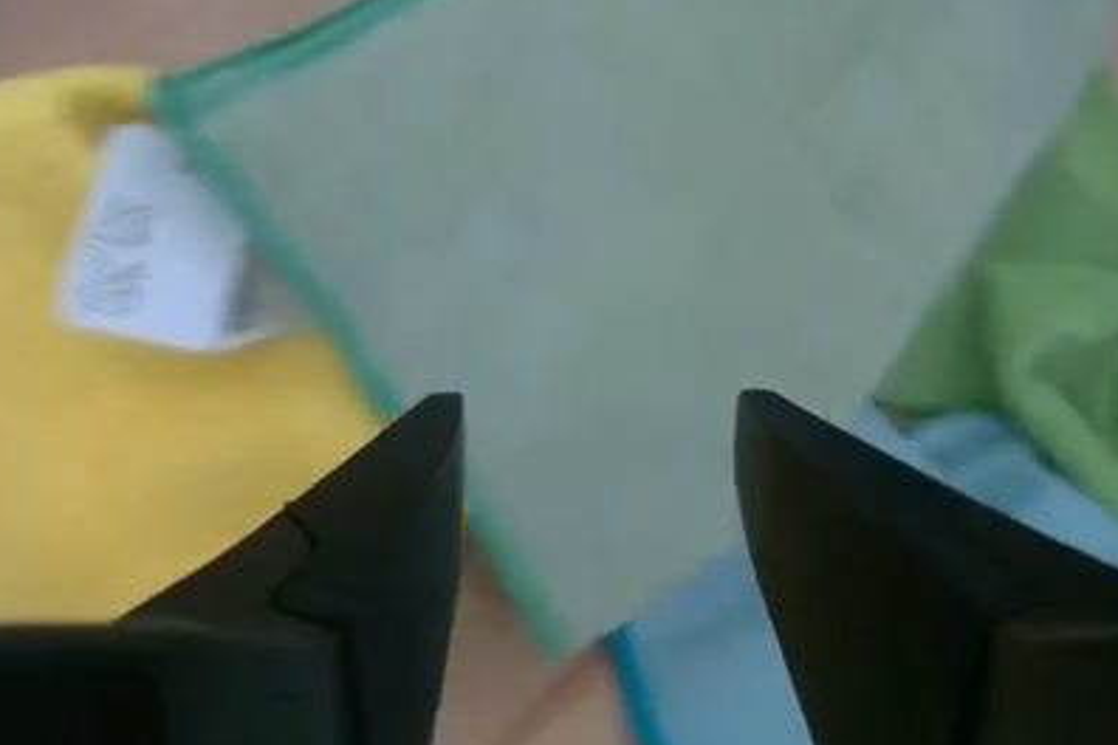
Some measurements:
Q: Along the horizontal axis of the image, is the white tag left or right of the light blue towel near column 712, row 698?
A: Left.
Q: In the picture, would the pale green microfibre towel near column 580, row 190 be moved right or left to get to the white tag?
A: Left.
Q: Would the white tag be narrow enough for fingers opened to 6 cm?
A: Yes.
